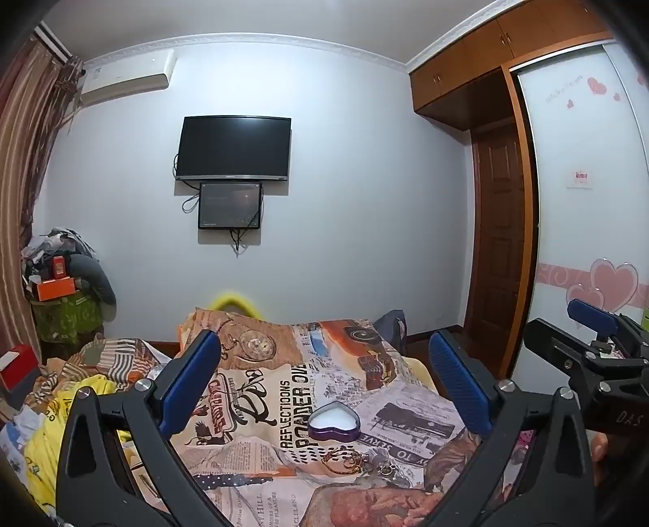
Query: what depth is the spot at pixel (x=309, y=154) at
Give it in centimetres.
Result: 161
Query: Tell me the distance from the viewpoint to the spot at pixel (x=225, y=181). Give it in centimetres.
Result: 141
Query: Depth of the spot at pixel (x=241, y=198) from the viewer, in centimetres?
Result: 144
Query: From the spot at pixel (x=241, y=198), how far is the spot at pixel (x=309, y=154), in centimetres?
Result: 56
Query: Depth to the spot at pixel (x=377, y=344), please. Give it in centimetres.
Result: 91
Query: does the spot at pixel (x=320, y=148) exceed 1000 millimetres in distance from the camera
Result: Yes.
